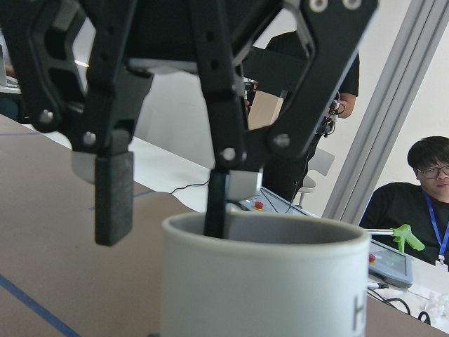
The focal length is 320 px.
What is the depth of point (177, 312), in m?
0.11
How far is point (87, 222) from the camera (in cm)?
54.6
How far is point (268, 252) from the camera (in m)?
0.10
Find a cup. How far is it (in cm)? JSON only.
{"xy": [285, 275], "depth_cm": 9.9}
